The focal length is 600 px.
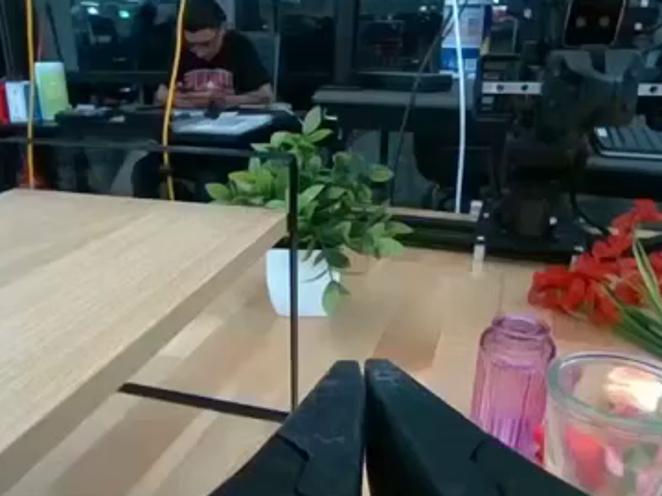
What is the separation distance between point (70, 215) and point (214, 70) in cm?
255.2

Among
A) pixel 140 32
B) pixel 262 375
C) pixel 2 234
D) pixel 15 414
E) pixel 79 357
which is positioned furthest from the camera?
pixel 140 32

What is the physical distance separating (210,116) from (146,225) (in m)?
2.100

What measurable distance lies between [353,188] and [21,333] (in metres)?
0.367

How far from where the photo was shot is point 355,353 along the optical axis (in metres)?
0.496

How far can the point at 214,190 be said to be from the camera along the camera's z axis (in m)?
0.546

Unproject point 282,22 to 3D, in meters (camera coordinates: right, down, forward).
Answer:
(-0.271, -1.213, 3.286)

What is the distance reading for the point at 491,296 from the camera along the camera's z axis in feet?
2.028

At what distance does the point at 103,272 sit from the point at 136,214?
92 mm

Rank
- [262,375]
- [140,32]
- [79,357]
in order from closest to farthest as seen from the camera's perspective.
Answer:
[79,357], [262,375], [140,32]

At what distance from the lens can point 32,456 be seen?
14.6 centimetres

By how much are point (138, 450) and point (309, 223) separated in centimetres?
23.3

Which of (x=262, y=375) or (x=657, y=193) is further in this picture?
(x=657, y=193)

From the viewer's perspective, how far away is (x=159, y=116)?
7.113ft

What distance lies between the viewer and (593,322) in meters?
0.565

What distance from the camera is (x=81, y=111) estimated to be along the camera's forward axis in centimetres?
224.4

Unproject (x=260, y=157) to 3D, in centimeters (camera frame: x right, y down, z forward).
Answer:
(-6.3, -7.9, 52.5)

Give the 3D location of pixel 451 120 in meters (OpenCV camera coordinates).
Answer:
(0.205, -0.219, 1.060)

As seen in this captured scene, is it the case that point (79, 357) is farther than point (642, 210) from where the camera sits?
No

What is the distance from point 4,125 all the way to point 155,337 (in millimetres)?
2407

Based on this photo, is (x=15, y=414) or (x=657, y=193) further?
(x=657, y=193)

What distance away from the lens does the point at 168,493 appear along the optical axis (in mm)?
328

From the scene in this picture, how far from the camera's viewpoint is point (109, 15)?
11.431 ft
